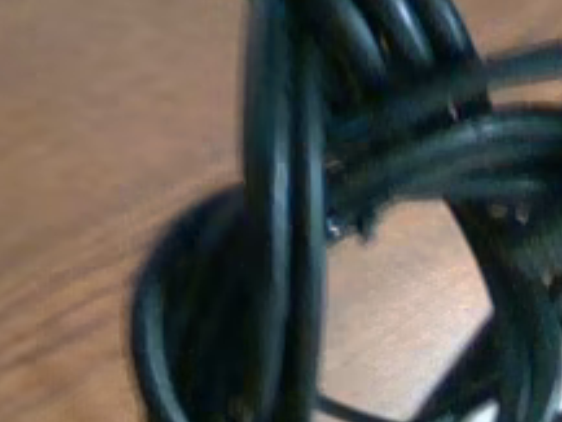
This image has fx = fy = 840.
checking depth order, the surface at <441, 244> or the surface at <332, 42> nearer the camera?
The surface at <332, 42>

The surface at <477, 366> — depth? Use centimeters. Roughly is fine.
18cm

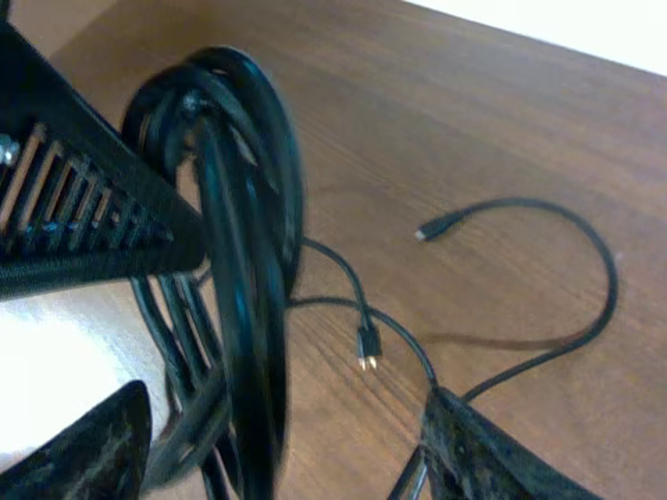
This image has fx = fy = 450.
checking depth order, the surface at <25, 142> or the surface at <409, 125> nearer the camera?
The surface at <25, 142>

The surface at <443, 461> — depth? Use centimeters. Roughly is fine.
9cm

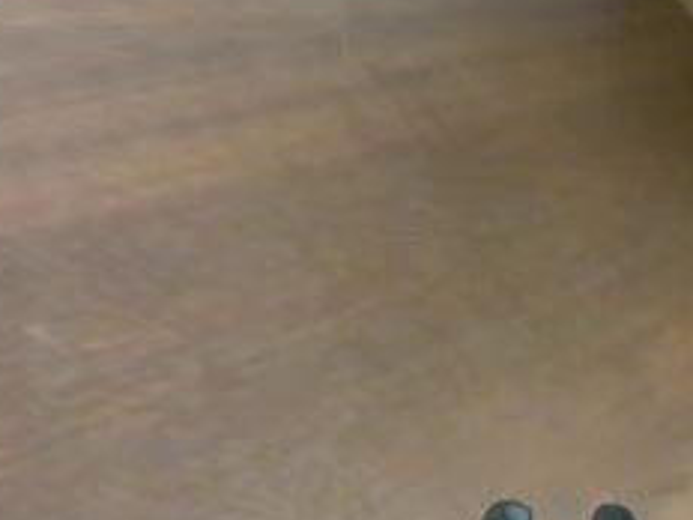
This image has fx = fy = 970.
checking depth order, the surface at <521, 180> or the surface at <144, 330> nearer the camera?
The surface at <144, 330>

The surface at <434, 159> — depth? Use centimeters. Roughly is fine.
63cm

